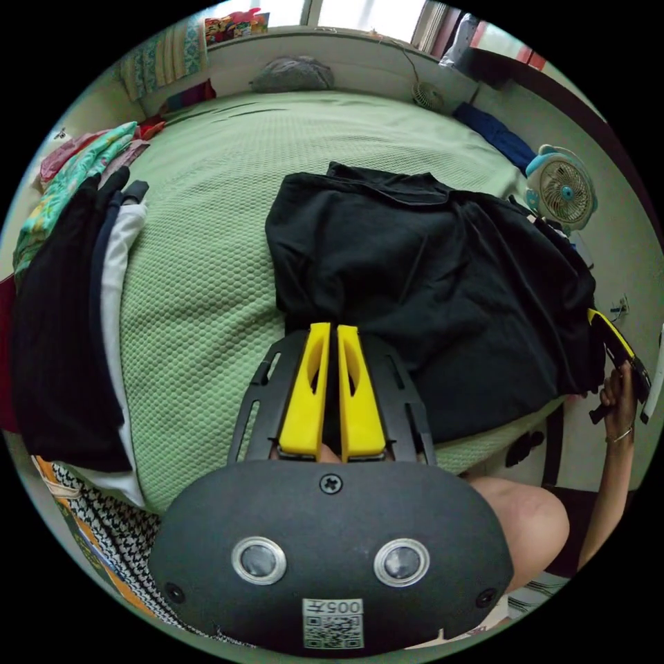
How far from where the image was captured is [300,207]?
19.6 centimetres

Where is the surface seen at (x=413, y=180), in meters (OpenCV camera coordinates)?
(0.124, -0.247, 0.235)

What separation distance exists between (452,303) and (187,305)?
278mm

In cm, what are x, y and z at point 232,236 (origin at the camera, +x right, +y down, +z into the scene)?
(-11.2, -10.7, 17.6)

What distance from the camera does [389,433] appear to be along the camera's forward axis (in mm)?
67

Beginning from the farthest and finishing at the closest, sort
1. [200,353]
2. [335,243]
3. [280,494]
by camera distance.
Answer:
[335,243] → [200,353] → [280,494]

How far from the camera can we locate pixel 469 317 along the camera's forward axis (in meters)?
0.187

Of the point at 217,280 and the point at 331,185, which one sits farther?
the point at 331,185

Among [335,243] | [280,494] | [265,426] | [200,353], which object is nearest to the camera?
[280,494]

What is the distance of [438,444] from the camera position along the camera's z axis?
6.26 inches

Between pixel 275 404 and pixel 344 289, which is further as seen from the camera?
pixel 344 289

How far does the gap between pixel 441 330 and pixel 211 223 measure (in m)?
0.279

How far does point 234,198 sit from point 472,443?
0.402m

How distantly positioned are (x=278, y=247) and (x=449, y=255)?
7.83 inches

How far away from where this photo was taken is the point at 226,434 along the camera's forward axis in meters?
0.145

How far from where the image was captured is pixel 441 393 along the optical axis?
17.4cm

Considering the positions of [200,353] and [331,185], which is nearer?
[200,353]

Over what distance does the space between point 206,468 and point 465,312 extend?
1.040 ft

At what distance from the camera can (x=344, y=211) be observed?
7.93 inches

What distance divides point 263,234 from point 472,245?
26.7 centimetres

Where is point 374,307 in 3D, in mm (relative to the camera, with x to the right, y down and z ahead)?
(37, -28, 185)

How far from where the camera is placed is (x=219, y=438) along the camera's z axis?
0.144 metres

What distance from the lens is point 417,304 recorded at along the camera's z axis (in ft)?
0.610
